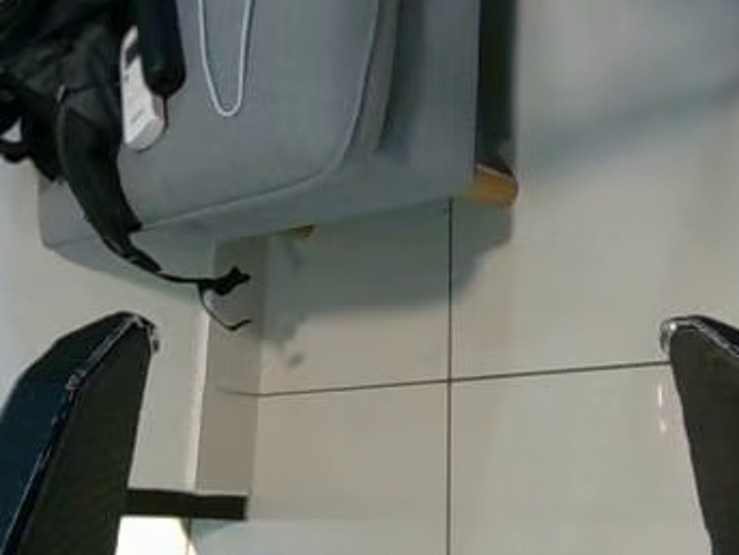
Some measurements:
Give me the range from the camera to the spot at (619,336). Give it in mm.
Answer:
Along the camera's viewing axis, the spot at (619,336) is 854 mm out.
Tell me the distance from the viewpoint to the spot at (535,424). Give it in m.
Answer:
In this image, the depth of the spot at (535,424) is roughly 0.904 m.
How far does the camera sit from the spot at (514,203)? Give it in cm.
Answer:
The camera is separated from the spot at (514,203) by 97.6 cm.
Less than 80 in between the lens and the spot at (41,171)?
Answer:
Yes
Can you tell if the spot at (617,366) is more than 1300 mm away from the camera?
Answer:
No
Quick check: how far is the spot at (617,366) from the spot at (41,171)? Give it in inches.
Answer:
The direct distance between the spot at (617,366) and the spot at (41,171) works out to 25.5 in.
